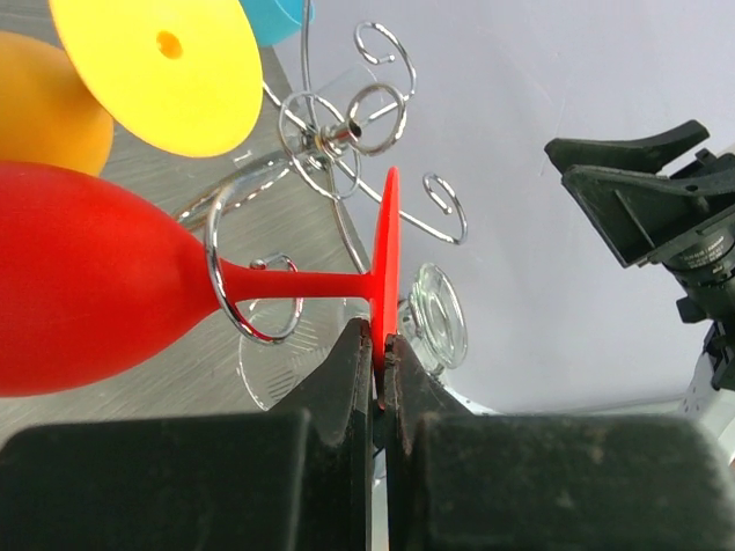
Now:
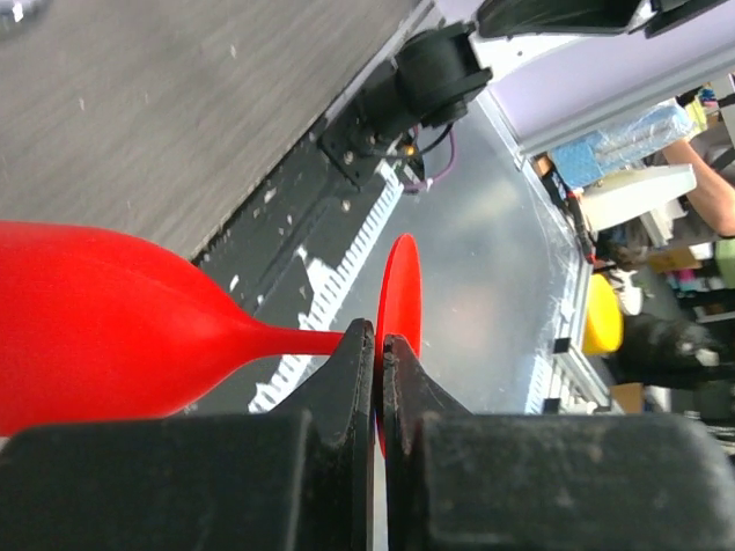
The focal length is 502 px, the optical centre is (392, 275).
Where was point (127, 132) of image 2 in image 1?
hidden
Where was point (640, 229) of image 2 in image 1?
hidden
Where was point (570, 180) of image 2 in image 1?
hidden
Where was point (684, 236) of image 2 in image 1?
hidden
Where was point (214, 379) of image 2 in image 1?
moved
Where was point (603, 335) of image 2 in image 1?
out of view
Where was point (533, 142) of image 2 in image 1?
hidden
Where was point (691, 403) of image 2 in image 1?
out of view
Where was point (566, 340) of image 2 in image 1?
out of view
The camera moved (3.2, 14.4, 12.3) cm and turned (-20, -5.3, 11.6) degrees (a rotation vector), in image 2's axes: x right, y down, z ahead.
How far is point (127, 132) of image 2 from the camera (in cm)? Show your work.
In image 1: hidden, so can't triangulate
Depth ≈ 37.5 cm
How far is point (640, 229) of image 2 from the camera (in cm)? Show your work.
In image 1: hidden, so can't triangulate
Depth ≈ 153.7 cm
